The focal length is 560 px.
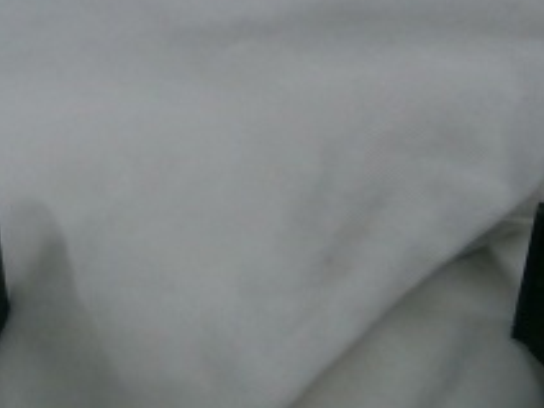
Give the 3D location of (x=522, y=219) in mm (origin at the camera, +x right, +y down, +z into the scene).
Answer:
(41, 2, 98)

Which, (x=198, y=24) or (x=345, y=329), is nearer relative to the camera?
(x=345, y=329)

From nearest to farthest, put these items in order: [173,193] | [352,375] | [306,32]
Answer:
[352,375]
[173,193]
[306,32]

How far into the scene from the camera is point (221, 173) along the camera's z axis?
0.367 ft

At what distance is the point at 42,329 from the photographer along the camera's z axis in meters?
0.083

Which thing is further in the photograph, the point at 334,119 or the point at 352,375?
the point at 334,119

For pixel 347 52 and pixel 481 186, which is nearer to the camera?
pixel 481 186

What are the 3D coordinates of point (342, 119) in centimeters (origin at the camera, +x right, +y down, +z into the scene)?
(1.5, -1.8, 12.0)

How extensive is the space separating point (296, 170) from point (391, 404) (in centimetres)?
4.7

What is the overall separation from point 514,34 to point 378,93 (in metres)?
0.038

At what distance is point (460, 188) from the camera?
98 mm

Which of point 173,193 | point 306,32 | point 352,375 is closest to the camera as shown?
point 352,375

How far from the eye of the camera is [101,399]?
0.261ft

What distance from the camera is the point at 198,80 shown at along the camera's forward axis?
0.121 meters

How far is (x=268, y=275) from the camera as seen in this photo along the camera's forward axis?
104 millimetres

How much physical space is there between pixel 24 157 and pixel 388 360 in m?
0.079

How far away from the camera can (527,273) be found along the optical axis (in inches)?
3.52

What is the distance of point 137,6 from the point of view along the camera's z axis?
0.130 metres

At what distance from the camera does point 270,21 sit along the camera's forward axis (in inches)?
5.15

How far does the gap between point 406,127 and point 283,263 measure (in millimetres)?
41

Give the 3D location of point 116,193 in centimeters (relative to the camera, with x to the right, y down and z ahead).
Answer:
(-3.1, -0.2, 10.7)

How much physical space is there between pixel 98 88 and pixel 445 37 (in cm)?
8.0

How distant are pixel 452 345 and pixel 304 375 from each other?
24 millimetres
